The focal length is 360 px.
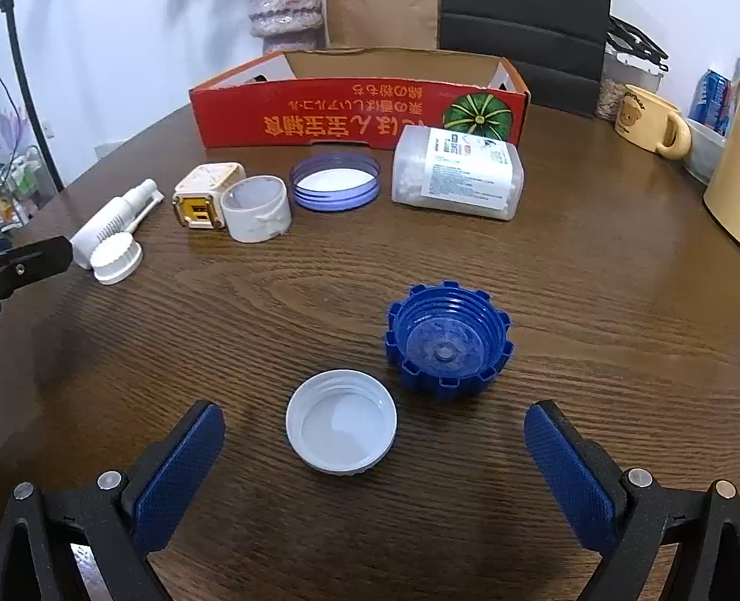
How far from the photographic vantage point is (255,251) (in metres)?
0.217

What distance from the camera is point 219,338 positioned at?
0.563ft

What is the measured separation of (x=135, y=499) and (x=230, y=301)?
14.1 centimetres

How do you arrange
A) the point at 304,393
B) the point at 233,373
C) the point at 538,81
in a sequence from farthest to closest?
the point at 538,81 → the point at 233,373 → the point at 304,393

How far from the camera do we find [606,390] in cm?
14.2

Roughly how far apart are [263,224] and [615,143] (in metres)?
0.448

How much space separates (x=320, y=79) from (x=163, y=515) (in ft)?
1.026

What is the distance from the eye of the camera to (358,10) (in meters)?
0.464

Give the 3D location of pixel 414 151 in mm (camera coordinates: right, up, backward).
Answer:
(28, 93, -212)

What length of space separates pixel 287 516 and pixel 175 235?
0.683ft

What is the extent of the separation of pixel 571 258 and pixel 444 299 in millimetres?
108

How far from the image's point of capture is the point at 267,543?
4.21 inches

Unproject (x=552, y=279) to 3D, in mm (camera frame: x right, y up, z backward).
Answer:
(107, 12, -193)

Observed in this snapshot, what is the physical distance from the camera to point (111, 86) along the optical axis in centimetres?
73.8

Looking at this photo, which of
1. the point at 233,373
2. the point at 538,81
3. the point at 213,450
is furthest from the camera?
the point at 538,81

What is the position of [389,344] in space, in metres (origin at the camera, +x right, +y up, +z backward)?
(0.008, -0.018, -0.146)

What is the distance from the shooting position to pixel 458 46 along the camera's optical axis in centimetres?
43.1

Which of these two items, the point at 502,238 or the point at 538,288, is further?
the point at 502,238

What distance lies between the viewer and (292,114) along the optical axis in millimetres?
298

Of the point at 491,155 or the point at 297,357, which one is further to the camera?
the point at 491,155

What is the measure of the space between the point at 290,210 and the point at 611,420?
23.5 centimetres

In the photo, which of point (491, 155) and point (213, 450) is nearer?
point (213, 450)

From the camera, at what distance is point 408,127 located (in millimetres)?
237
